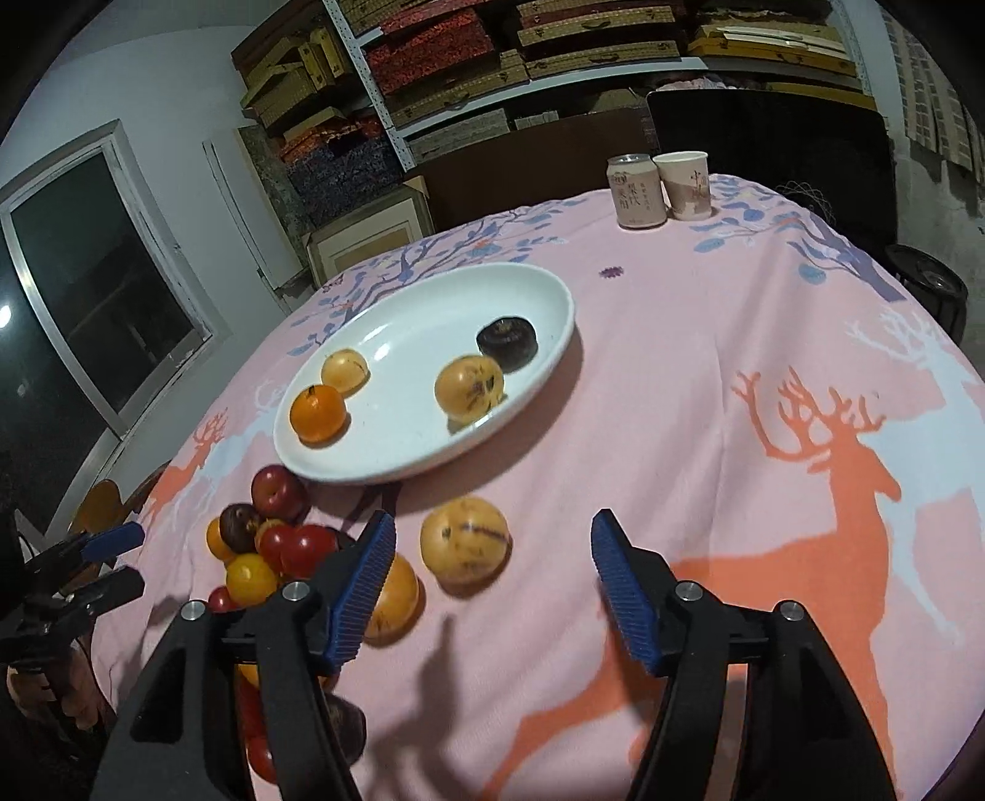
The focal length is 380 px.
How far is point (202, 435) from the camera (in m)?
0.400
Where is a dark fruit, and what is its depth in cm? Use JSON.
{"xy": [507, 341], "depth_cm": 24.9}
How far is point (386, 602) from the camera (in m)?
0.148
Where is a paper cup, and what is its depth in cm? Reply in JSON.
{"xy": [687, 185], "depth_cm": 34.7}
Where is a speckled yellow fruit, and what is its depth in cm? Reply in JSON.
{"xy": [465, 540], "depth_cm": 15.0}
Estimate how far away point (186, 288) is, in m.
1.055
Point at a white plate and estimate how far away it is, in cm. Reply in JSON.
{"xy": [553, 295], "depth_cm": 27.8}
